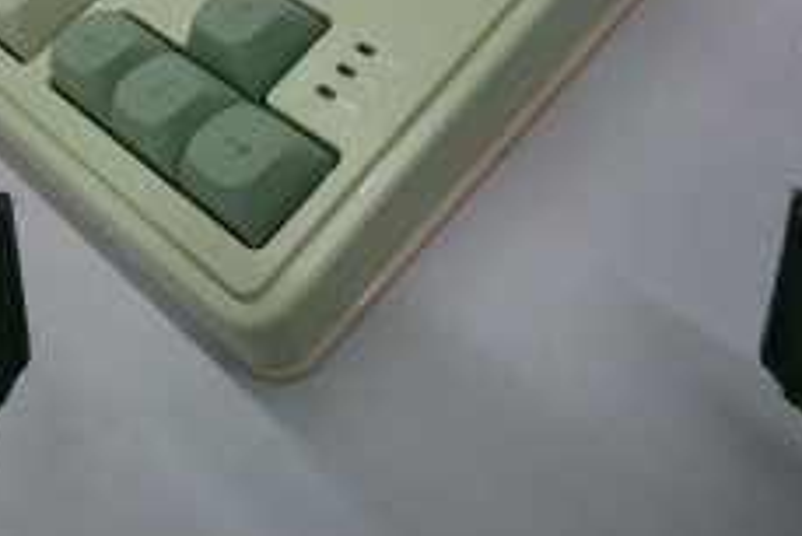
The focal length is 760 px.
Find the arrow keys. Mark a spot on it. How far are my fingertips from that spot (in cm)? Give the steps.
Where the fingertips would meet: pixel (381, 208), depth: about 11.2 cm
Arrow keys: pixel (194, 89), depth: about 12.1 cm
Ahead = object depth - fingertip depth = 12.1 - 11.2 = 0.9 cm
Right of the fingertips: about -2.9 cm
Down from the fingertips: about -1.8 cm
Straight-line distance = sqrt(ahead^2 + right^2 + down^2) = sqrt(0.9^2 + (-2.9)^2 + (-1.8)^2) = 3.5 cm
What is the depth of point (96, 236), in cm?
14.4
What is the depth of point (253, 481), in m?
0.115
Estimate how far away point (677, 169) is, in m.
0.128
